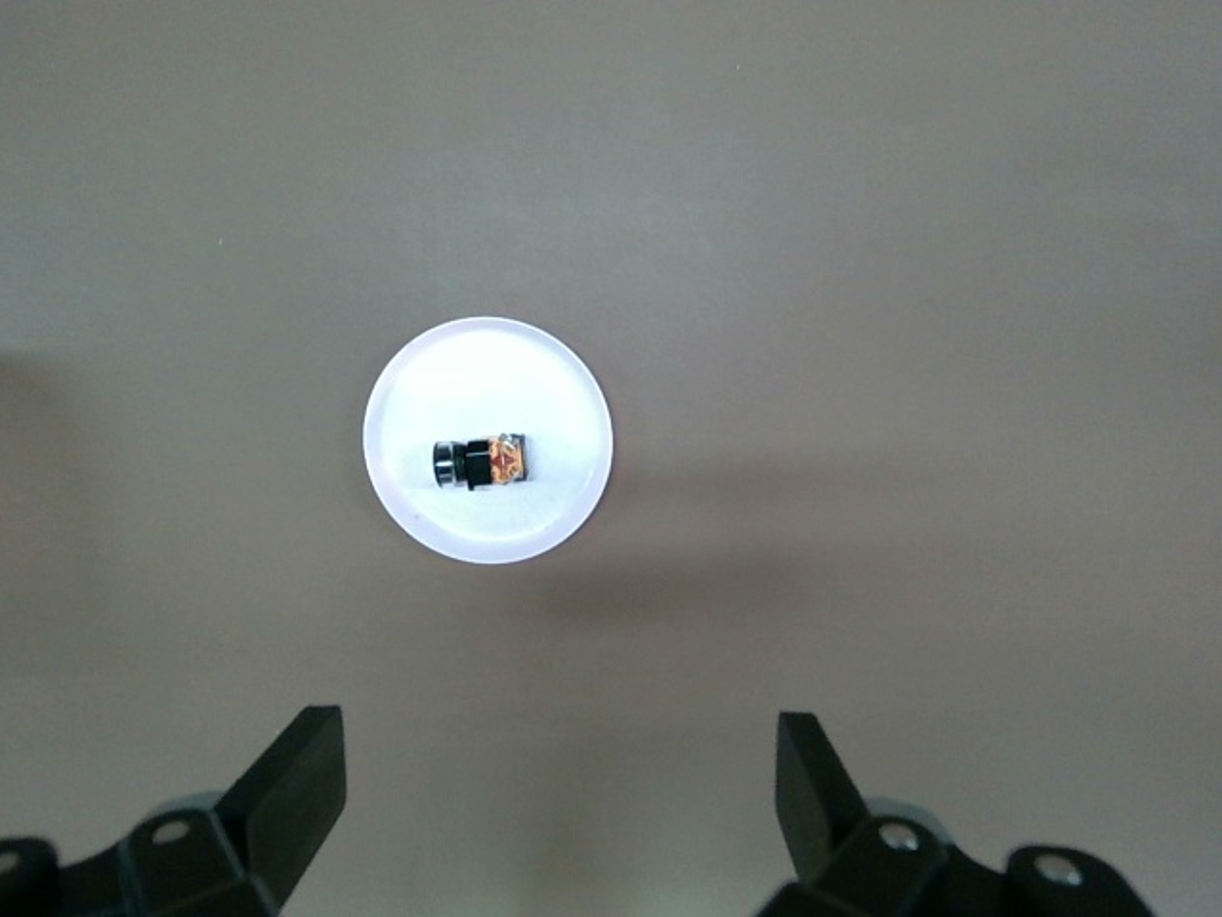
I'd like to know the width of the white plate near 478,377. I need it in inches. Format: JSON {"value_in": 7.3}
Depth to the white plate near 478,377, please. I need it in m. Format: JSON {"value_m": 0.557}
